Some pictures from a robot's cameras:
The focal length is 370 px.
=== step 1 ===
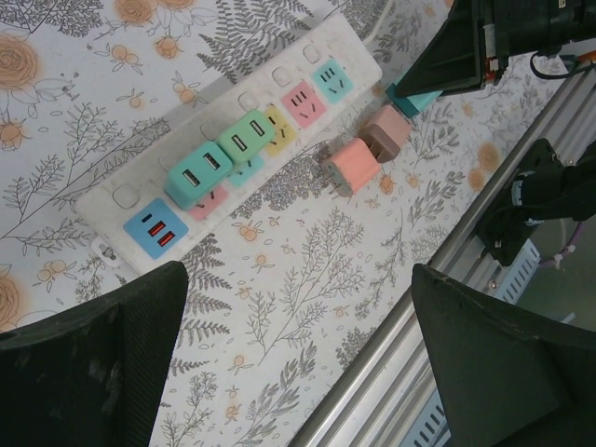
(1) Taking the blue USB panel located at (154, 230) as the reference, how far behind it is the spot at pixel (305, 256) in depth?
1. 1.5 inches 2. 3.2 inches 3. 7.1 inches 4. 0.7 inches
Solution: 2. 3.2 inches
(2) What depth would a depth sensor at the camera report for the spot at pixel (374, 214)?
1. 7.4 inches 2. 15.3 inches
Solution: 2. 15.3 inches
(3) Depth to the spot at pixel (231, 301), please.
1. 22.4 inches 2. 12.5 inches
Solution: 2. 12.5 inches
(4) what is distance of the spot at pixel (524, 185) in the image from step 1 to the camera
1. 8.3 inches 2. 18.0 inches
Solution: 2. 18.0 inches
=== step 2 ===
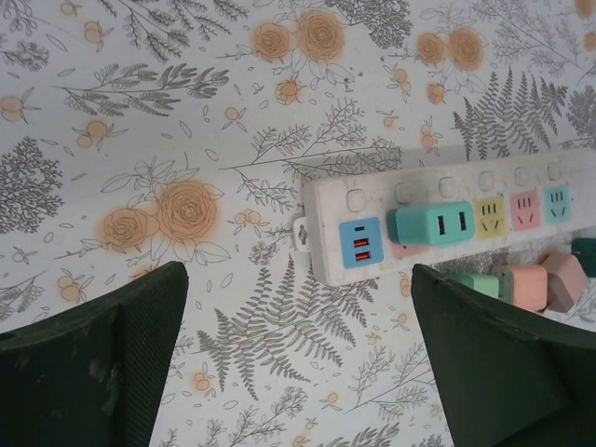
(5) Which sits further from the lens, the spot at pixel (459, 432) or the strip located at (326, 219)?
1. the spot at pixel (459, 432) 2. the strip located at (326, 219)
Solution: 2. the strip located at (326, 219)
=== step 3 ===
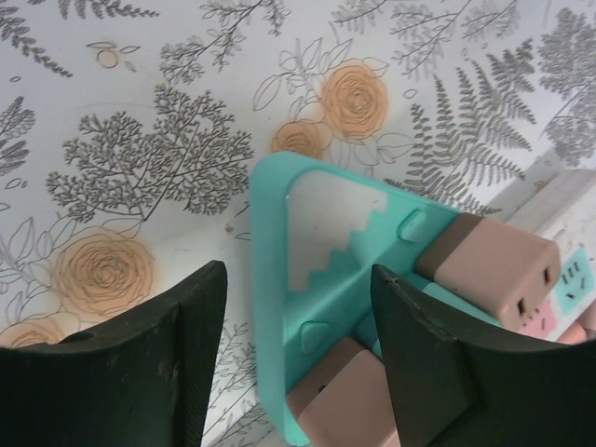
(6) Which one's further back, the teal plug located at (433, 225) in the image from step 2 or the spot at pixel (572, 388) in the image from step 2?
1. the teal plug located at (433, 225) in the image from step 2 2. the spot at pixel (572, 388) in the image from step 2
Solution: 1. the teal plug located at (433, 225) in the image from step 2
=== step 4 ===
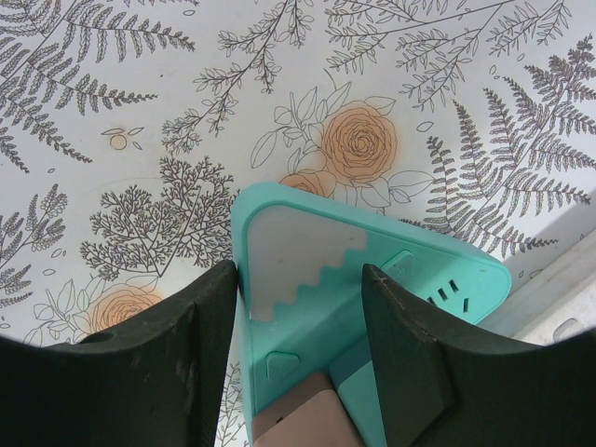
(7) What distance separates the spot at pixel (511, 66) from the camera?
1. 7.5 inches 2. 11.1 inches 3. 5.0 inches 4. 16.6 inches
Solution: 1. 7.5 inches
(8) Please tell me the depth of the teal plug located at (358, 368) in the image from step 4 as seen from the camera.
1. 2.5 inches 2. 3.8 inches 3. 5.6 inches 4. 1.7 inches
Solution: 3. 5.6 inches
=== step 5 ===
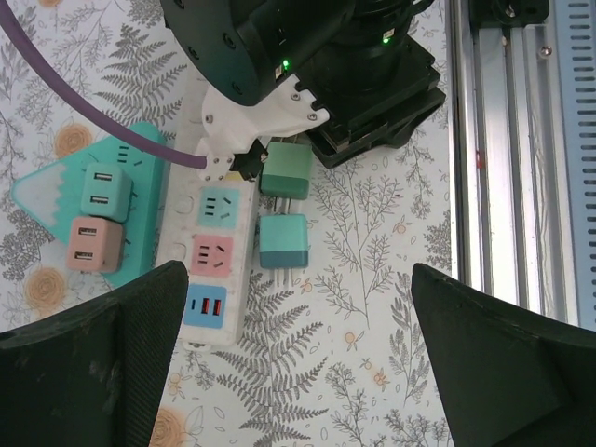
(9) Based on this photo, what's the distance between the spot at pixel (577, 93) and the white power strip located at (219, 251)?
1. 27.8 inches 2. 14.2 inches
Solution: 2. 14.2 inches
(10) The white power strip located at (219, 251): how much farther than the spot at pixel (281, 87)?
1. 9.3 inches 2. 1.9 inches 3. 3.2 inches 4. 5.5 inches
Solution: 3. 3.2 inches
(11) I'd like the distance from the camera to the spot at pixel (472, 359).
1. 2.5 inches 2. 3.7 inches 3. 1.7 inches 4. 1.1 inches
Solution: 2. 3.7 inches
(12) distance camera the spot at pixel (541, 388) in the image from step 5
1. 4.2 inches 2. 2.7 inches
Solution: 2. 2.7 inches
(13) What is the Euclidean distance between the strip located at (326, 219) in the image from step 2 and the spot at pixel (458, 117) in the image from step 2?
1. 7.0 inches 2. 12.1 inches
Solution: 1. 7.0 inches
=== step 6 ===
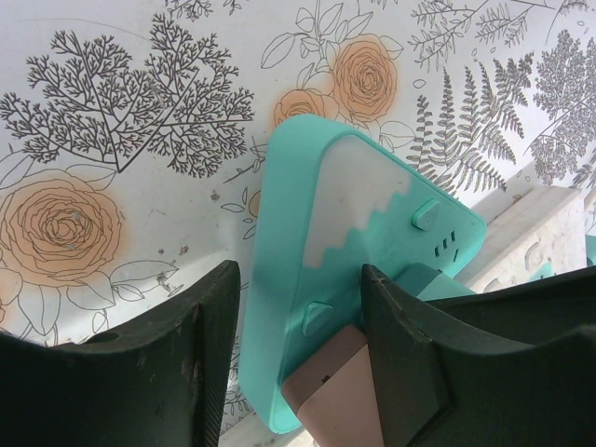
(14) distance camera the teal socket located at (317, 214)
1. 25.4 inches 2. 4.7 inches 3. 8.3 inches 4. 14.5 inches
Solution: 2. 4.7 inches
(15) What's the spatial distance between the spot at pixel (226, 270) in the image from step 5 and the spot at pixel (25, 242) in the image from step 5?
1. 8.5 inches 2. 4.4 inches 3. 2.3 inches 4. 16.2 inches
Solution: 1. 8.5 inches
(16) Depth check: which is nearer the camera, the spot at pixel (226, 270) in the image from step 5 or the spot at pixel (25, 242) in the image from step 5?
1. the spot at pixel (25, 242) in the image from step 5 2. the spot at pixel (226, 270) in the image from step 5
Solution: 2. the spot at pixel (226, 270) in the image from step 5
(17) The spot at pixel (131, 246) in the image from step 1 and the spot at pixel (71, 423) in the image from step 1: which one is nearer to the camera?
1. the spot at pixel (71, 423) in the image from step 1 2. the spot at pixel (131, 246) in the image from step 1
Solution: 1. the spot at pixel (71, 423) in the image from step 1
